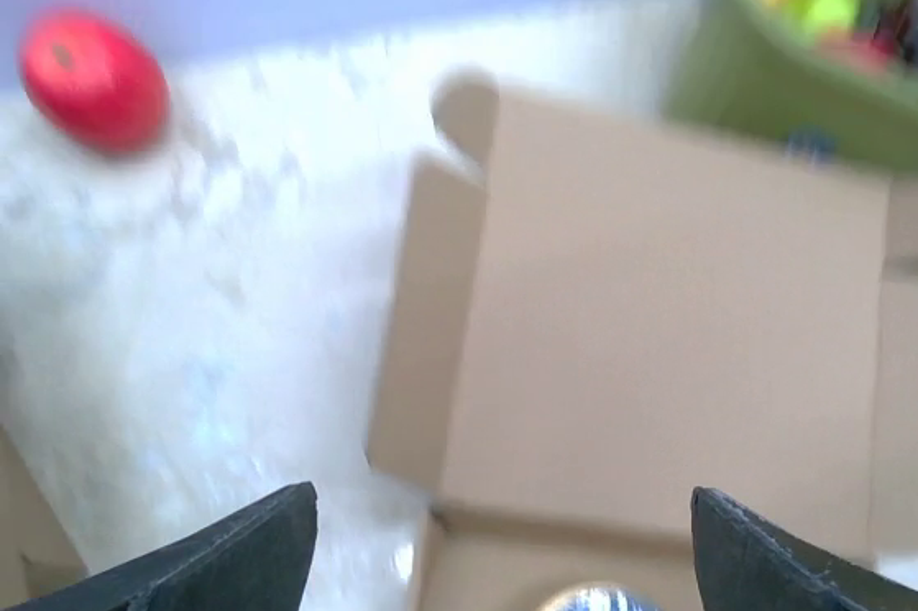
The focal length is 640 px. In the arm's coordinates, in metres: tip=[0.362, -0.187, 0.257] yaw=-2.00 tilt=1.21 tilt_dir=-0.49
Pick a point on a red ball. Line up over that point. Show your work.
Red ball: at (92, 79)
Going straight down, the gripper lands at: (454, 582)
Gap right in the picture ≈ -0.231 m
Gap up in the picture ≈ 0.281 m
Picture right, in the arm's axes = (cos(yaw), sin(yaw)) = (cos(-2.00), sin(-2.00)) = (-0.416, -0.909)
Picture up, in the arm's axes = (-sin(yaw), cos(yaw)) = (0.909, -0.416)
Move = gap right · picture right + gap up · picture up = -0.231 · (-0.416, -0.909) + 0.281 · (0.909, -0.416) = (0.352, 0.093) m
Target = tip + move = (0.362, -0.187) + (0.352, 0.093) = (0.714, -0.094) m
Length of the move = √(0.352² + 0.093²) = 0.364 m
Already lined up (within 0.02 m)? 0.364 ≥ 0.02, so no
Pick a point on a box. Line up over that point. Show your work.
Box: at (644, 312)
Going straight down, the gripper lands at: (454, 582)
Gap right in the picture ≈ 0.098 m
Gap up in the picture ≈ 0.143 m
Picture right, in the arm's axes = (cos(yaw), sin(yaw)) = (cos(-2.00), sin(-2.00)) = (-0.416, -0.909)
Picture up, in the arm's axes = (-sin(yaw), cos(yaw)) = (0.909, -0.416)
Move = gap right · picture right + gap up · picture up = 0.098 · (-0.416, -0.909) + 0.143 · (0.909, -0.416) = (0.089, -0.149) m
Target = tip + move = (0.362, -0.187) + (0.089, -0.149) = (0.451, -0.336) m
Length of the move = √(0.089² + (-0.149)²) = 0.174 m
Already lined up (within 0.02 m)? 0.174 ≥ 0.02, so no
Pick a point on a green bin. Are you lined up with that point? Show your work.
Green bin: at (752, 79)
Going straight down, the gripper lands at: (454, 582)
Gap right in the picture ≈ 0.165 m
Gap up in the picture ≈ 0.289 m
Picture right, in the arm's axes = (cos(yaw), sin(yaw)) = (cos(-2.00), sin(-2.00)) = (-0.416, -0.909)
Picture up, in the arm's axes = (-sin(yaw), cos(yaw)) = (0.909, -0.416)
Move = gap right · picture right + gap up · picture up = 0.165 · (-0.416, -0.909) + 0.289 · (0.909, -0.416) = (0.194, -0.270) m
Target = tip + move = (0.362, -0.187) + (0.194, -0.270) = (0.556, -0.457) m
Length of the move = √(0.194² + (-0.270)²) = 0.332 m
Lined up (within 0.02 m)? 0.332 ≥ 0.02, so no
